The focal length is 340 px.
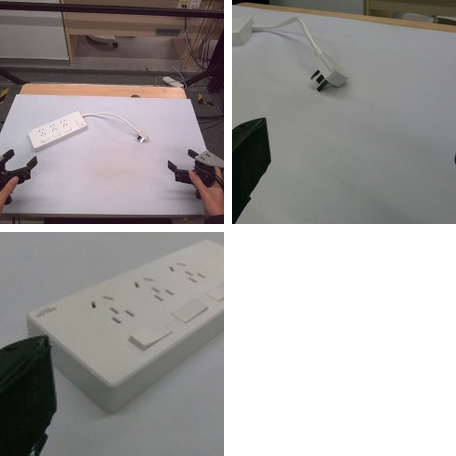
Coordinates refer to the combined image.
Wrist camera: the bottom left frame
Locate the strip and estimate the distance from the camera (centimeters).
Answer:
[152,316], 24.5 centimeters

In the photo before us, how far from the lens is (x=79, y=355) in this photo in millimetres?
213

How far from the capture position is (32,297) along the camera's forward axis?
296 millimetres

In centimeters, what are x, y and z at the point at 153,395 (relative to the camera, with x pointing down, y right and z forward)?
(3.3, 2.8, 22.3)

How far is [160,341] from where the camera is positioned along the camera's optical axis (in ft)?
0.741

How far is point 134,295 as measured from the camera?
0.865 ft

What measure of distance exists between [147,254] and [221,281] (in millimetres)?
105

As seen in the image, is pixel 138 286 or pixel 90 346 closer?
pixel 90 346

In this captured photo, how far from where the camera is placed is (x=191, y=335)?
237mm

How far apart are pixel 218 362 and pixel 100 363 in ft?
0.310

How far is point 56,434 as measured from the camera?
0.201 meters

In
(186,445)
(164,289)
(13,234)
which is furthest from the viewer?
(13,234)

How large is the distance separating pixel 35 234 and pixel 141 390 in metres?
0.239

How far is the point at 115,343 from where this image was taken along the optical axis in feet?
0.730

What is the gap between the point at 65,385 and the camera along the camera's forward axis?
227mm

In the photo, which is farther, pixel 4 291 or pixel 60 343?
pixel 4 291

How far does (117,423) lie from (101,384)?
0.084ft

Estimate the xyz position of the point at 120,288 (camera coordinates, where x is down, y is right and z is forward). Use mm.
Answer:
(-44, 7, 270)
